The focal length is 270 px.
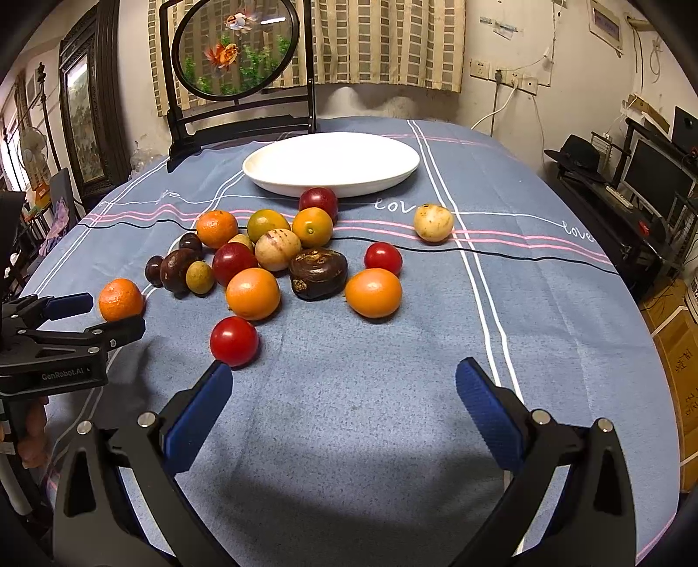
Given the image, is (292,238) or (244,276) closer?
(244,276)

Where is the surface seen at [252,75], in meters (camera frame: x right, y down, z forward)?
(-0.197, -0.443, 0.412)

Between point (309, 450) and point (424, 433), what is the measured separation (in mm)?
64

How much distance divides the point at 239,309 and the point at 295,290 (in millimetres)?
45

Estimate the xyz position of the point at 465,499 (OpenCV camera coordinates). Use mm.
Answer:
(63, 113, 97)

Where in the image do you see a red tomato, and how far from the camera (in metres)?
(234,341), 0.151 metres

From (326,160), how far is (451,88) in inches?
30.57

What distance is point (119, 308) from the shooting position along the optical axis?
16.6cm

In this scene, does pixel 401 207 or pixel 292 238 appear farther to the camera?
pixel 401 207

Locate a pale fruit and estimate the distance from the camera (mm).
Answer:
(433, 223), 233 mm

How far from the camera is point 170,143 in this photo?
43.90 inches

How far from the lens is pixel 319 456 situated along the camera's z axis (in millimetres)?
122

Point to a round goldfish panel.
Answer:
(236, 48)

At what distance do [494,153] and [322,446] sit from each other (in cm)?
55.7

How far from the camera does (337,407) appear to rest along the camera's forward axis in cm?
14.3

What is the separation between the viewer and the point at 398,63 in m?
0.788

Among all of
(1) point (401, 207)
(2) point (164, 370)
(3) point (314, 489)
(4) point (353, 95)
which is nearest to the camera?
(3) point (314, 489)

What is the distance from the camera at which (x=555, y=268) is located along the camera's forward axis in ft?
0.686

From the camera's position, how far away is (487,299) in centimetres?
19.3

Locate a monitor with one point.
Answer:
(655,175)

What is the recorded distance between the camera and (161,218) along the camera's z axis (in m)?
0.291
